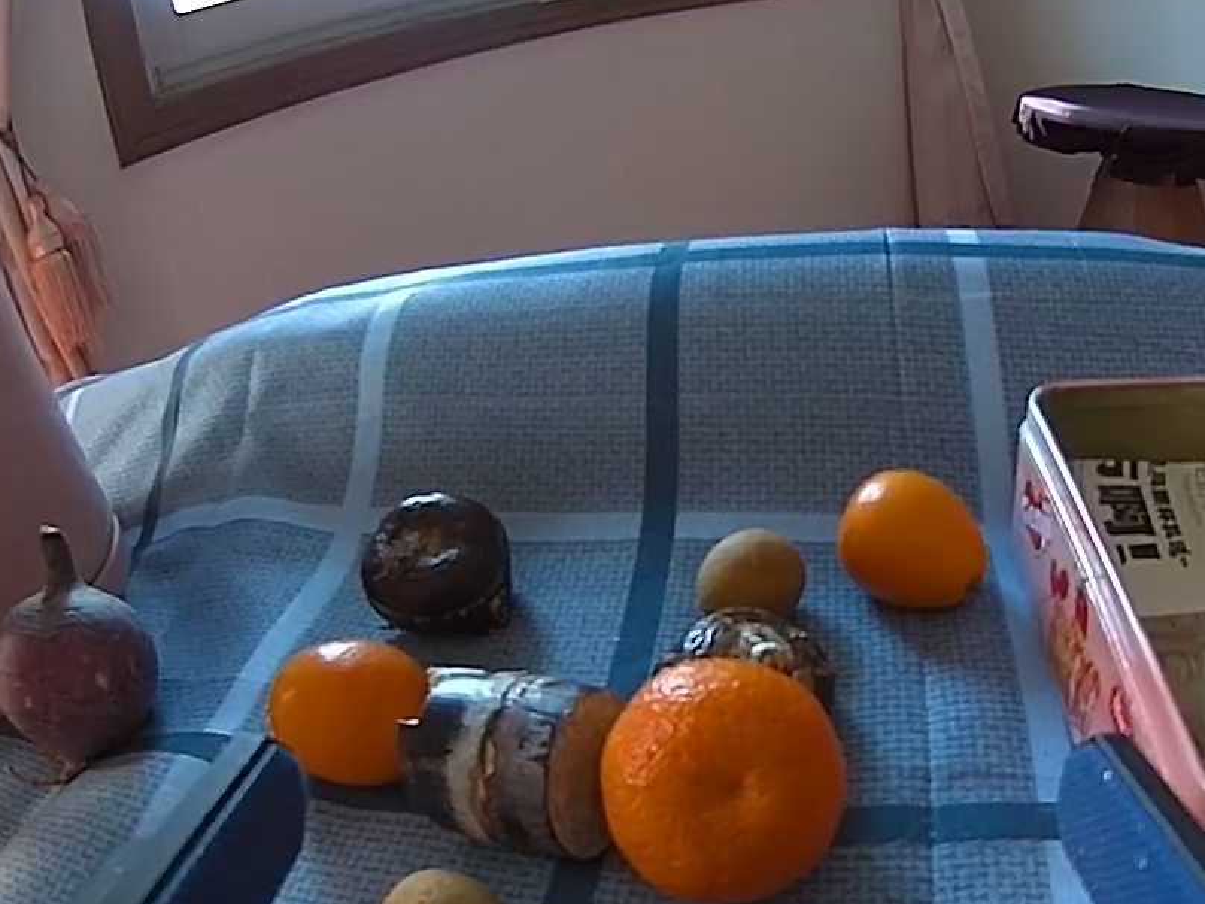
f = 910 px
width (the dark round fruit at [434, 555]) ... 43 millimeters
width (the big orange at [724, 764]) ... 45 millimeters
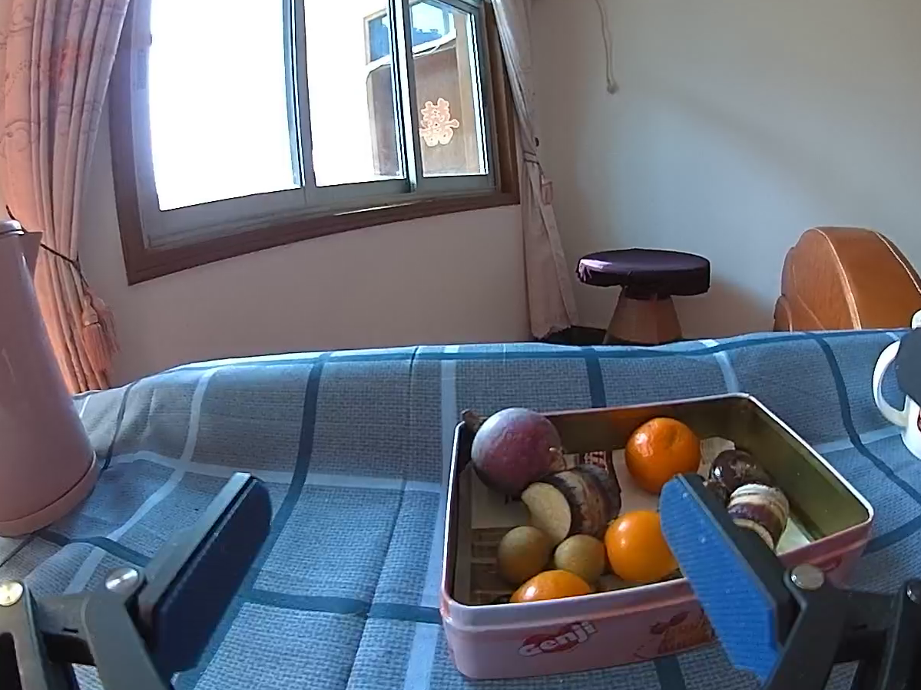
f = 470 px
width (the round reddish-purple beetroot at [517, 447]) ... 47 millimeters
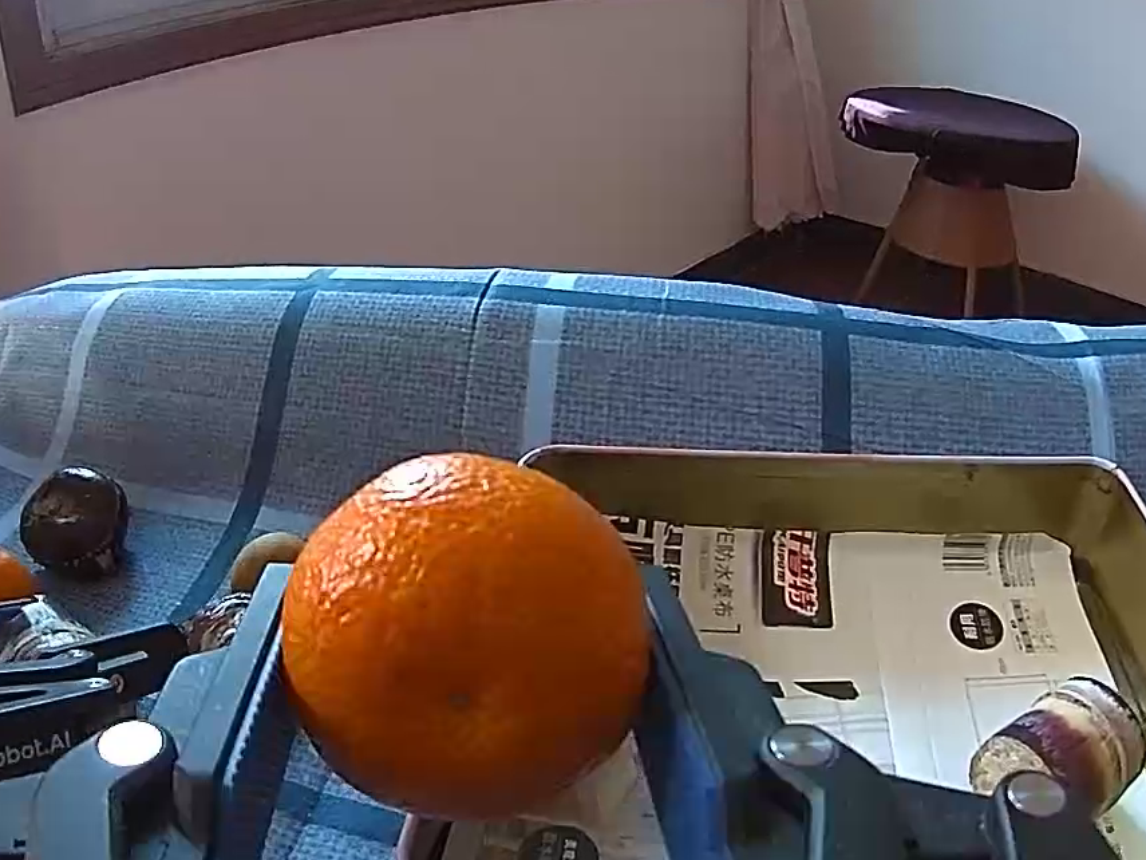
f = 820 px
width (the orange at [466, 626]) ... 45 millimeters
